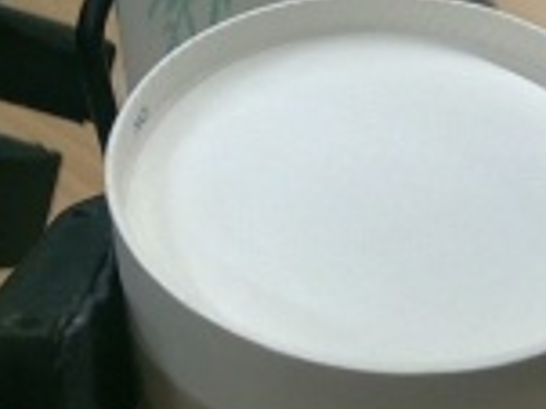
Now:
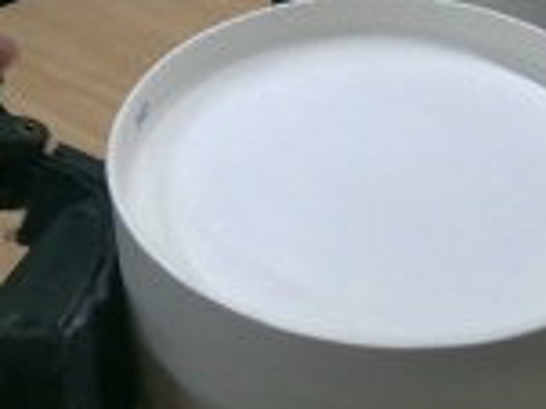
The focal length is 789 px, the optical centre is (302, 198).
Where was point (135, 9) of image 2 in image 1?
hidden
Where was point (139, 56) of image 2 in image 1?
hidden
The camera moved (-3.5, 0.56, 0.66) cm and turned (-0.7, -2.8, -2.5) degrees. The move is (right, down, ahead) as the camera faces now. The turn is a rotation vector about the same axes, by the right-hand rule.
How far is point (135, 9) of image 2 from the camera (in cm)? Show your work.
In image 1: hidden, so can't triangulate
Depth: about 47.7 cm
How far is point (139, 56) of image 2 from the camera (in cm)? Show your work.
In image 1: hidden, so can't triangulate
Depth: about 42.5 cm
